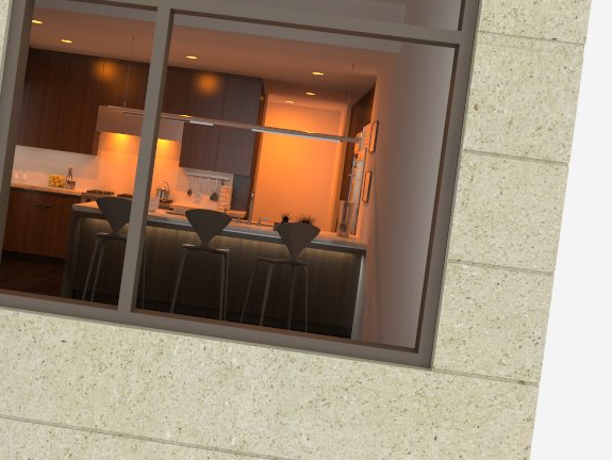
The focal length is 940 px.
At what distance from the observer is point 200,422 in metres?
4.67

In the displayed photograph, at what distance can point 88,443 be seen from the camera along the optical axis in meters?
4.67

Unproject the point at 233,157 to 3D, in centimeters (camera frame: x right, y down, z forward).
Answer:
(-89, -89, 1152)

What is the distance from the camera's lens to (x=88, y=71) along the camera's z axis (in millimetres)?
11405

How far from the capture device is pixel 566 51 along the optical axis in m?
4.61

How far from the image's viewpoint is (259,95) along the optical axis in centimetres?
1149

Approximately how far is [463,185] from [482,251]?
33 cm

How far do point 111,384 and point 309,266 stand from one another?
441 centimetres

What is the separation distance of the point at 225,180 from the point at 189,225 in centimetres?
331

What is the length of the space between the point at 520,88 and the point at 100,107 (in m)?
7.75

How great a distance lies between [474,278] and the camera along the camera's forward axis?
4.65 meters

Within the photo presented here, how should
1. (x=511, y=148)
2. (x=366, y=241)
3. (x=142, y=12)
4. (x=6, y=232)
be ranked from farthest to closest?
(x=6, y=232) > (x=366, y=241) > (x=142, y=12) > (x=511, y=148)

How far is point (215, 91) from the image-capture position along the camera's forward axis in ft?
37.6

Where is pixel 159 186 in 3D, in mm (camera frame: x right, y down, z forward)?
(-1819, -532, 11596)

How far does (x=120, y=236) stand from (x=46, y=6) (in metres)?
2.12

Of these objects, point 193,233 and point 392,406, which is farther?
point 193,233

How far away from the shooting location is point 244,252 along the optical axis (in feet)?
29.2

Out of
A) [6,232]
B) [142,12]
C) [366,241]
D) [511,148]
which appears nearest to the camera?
[511,148]

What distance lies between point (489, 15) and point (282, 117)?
35.6 feet

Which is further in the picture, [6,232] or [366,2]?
[6,232]

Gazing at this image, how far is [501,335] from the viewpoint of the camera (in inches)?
184

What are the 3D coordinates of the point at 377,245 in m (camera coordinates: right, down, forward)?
(0.58, 0.12, 7.78)

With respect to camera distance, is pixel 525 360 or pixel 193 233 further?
pixel 193 233
